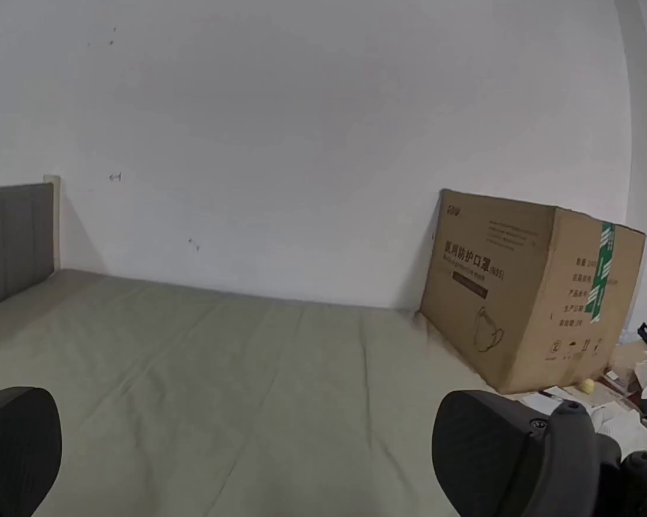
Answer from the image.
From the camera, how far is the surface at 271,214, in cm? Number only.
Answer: 119.0
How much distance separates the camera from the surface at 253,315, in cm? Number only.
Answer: 105.1
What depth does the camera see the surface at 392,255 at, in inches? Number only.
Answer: 51.6
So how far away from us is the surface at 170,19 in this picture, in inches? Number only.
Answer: 36.9
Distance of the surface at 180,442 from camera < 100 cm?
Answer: yes
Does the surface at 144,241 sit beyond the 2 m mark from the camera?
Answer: no
